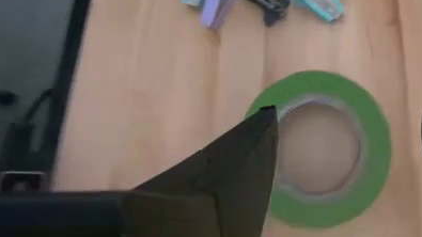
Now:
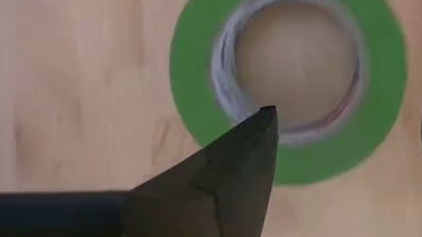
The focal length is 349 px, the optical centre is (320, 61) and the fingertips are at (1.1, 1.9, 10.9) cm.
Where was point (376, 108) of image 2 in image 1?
[369, 174]
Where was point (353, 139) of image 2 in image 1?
[354, 195]
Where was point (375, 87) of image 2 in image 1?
[370, 162]
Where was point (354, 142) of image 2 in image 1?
[354, 197]
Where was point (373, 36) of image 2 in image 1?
[369, 129]
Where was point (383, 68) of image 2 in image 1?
[374, 148]
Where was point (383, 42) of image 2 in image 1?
[374, 132]
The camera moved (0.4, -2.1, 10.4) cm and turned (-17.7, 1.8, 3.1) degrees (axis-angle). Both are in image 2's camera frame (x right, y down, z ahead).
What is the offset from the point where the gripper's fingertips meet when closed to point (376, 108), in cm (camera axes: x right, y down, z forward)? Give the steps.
In image 1: (369, 174)
Lens distortion: small
With the camera's turn undone = (369, 174) rotated by (17.7, -1.8, -3.1) degrees = (359, 60)
Shift in y = 60 - 108 = -48 px
Pixels from centre = 60 - 61 = -1 px
Depth = (focal length * move down - pixels from centre * move ahead) / shift = (349 * (-2.1) - (-1) * 10.4) / (-48) = (-732.9 - (-10.4)) / (-48) = -722.5 / (-48) = 15.1 cm
Right of the camera = (x - centre x) * depth / focal length = (376 - 320) * 15.1 / 349 = 2.4 cm
Down from the camera = (y - centre y) * depth / focal length = (108 - 61) * 15.1 / 349 = 2.0 cm
From the fingertips = (right, down, depth) - fingertips = (2.4, 2.0, 15.1) - (1.1, 1.9, 10.9) = (1.3, 0.1, 4.2) cm
Between the fingers? no
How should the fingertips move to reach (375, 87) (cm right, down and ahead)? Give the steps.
In image 1: (370, 162)
Lens distortion: small
With the camera's turn undone = (370, 162) rotated by (17.7, -1.8, -3.1) degrees = (359, 49)
Shift in y = 49 - 87 = -38 px
Pixels from centre = 49 - 61 = -12 px
Depth = (focal length * move down - pixels from centre * move ahead) / shift = (349 * (-2.1) - (-12) * 10.4) / (-38) = (-732.9 - (-124.8)) / (-38) = -608.1 / (-38) = 16.0 cm
Right of the camera = (x - centre x) * depth / focal length = (375 - 320) * 16.0 / 349 = 2.5 cm
Down from the camera = (y - centre y) * depth / focal length = (87 - 61) * 16.0 / 349 = 1.2 cm
From the fingertips = (right, down, depth) - fingertips = (2.5, 1.2, 16.0) - (1.1, 1.9, 10.9) = (1.4, -0.7, 5.1) cm
Between the fingers? no
